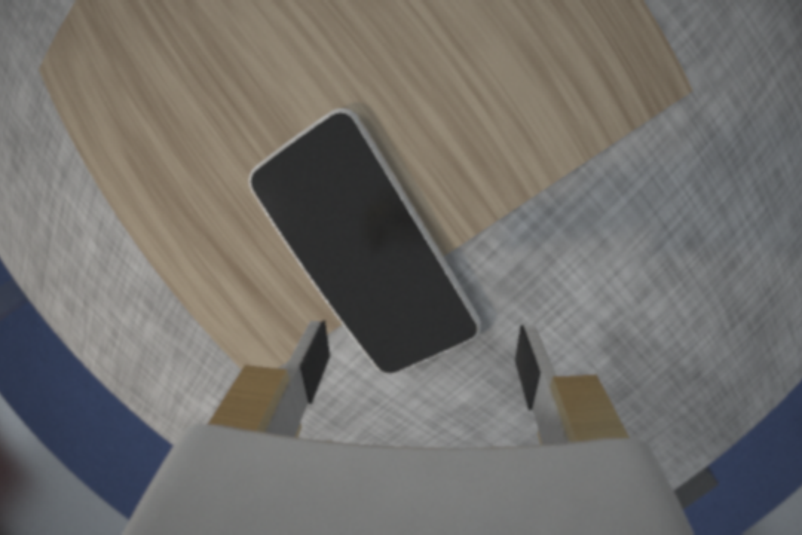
What translation of the gripper, in its own frame, lands the fingertips on the phone? Answer in a sentence. Answer: I'd say 0.032 metres to the left, 0.018 metres up and 0.062 metres forward.
What translation of the gripper, in its own frame, lands the fingertips on the spot at <379, 263>? Answer in a sentence. Answer: I'd say 0.025 metres to the left, 0.008 metres up and 0.061 metres forward.
What translation of the gripper, in its own frame, lands the fingertips on the spot at <323, 57>? Answer in a sentence. Answer: I'd say 0.052 metres to the left, 0.117 metres up and 0.072 metres forward.
